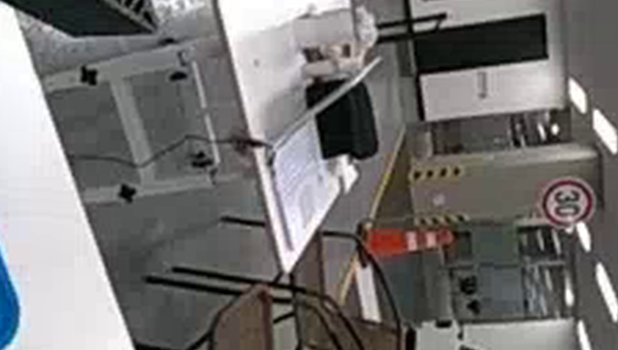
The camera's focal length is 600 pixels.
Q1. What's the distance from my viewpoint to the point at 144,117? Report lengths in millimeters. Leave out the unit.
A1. 2142

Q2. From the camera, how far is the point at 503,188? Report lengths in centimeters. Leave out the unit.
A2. 811.4

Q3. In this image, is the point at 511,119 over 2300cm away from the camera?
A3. nope

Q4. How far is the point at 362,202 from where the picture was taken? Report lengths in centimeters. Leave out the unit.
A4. 579.0

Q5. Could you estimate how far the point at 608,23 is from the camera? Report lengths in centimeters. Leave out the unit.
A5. 652.5

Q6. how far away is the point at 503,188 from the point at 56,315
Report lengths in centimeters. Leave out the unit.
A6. 811.9

